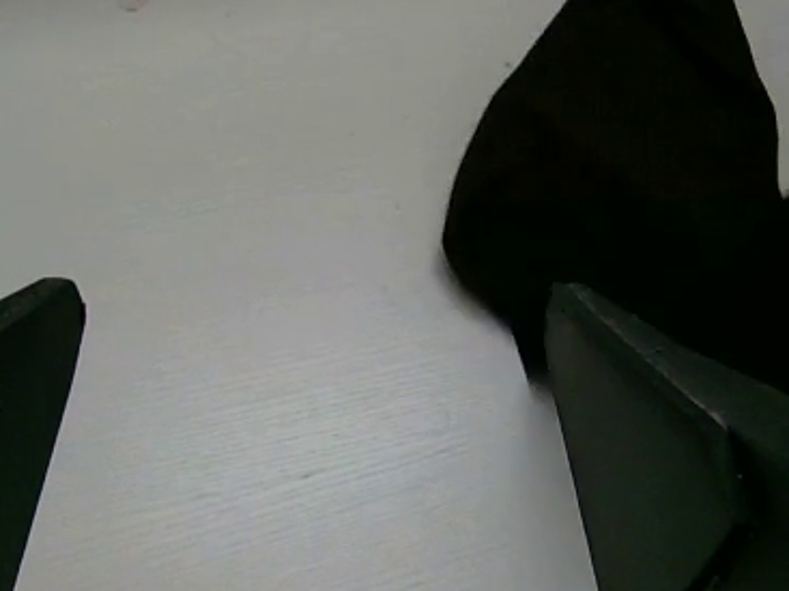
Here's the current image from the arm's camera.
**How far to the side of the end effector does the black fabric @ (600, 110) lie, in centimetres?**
17.1cm to the right

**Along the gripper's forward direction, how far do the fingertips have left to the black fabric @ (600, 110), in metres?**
~0.308m

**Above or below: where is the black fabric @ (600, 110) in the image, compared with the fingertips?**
above

